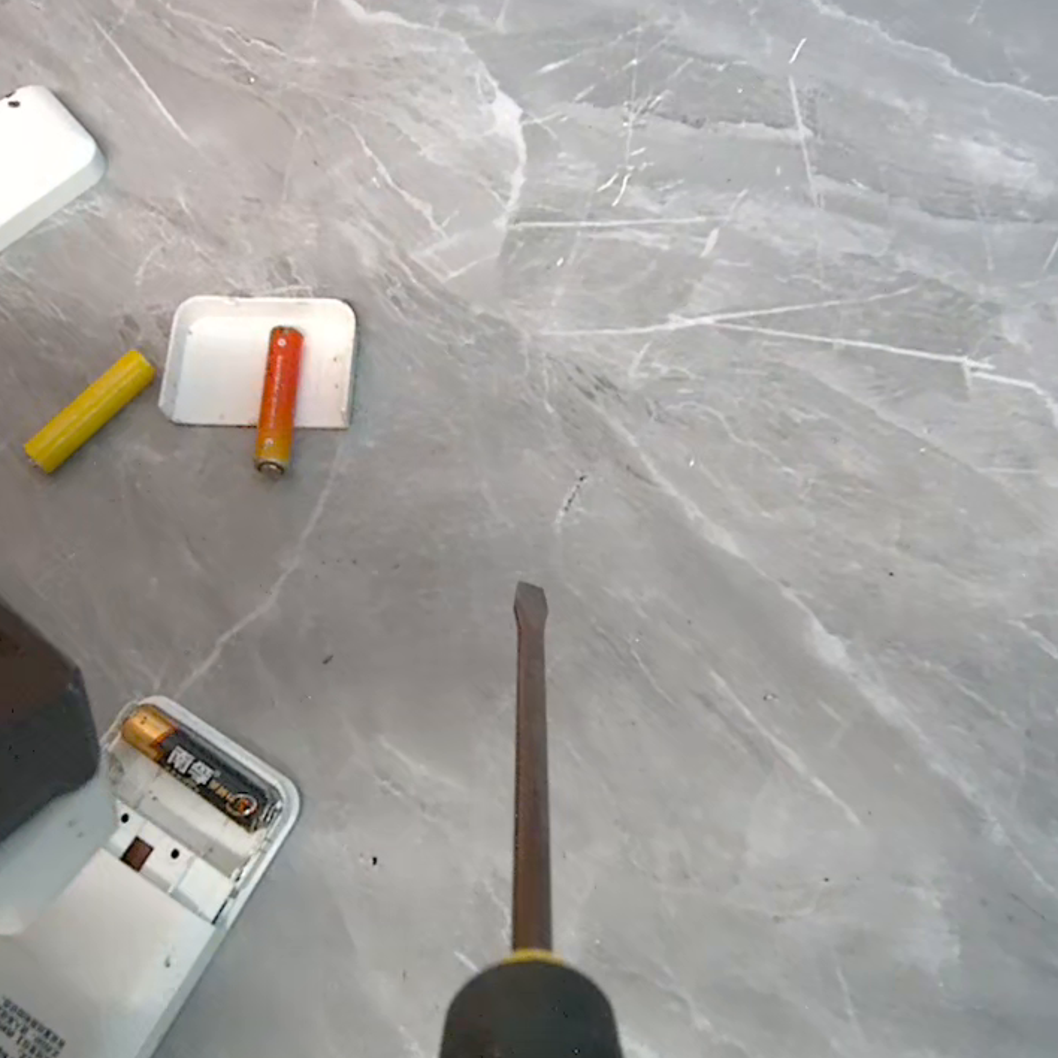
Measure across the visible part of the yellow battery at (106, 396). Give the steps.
True span ≈ 4.3 cm
Edge pixels: (33, 463), (147, 360)
Apparent span = √((147 − 33)² + (463 − 360)²) = 154 px
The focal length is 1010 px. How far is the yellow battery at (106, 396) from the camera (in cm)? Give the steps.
Depth = focal length × true span ÷ apparent span = 1010 × 4.3 ÷ 154 = 28.2 cm
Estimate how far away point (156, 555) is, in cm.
29.2
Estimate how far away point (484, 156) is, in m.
0.339
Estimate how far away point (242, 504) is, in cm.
29.7
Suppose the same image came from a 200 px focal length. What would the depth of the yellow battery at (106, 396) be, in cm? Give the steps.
Depth = focal length × true span ÷ apparent span = 200 × 4.3 ÷ 154 = 5.6 cm
